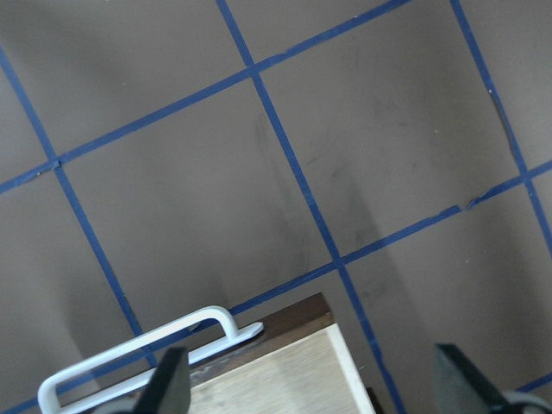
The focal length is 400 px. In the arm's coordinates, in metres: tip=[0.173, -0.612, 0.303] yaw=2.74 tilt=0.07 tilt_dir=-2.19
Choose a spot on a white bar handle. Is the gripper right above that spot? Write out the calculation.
White bar handle: at (48, 401)
Going straight down, the gripper lands at: (285, 251)
Gap right in the image ~ -0.197 m
Gap up in the image ~ -0.098 m
Image right, in the arm's axes = (cos(yaw), sin(yaw)) = (cos(2.74), sin(2.74)) = (-0.920, 0.391)
Image up, in the arm's axes = (-sin(yaw), cos(yaw)) = (-0.391, -0.920)
Move = gap right * image right + gap up * image up = -0.197 * (-0.920, 0.391) + (-0.098) * (-0.391, -0.920) = (0.220, 0.013) m
New position = tip + move = (0.173, -0.612) + (0.220, 0.013) = (0.393, -0.599) m
Length of the move = sqrt(0.220**2 + 0.013**2) = 0.220 m
Lined up (within 0.02 m)? 0.220 >= 0.02, so no
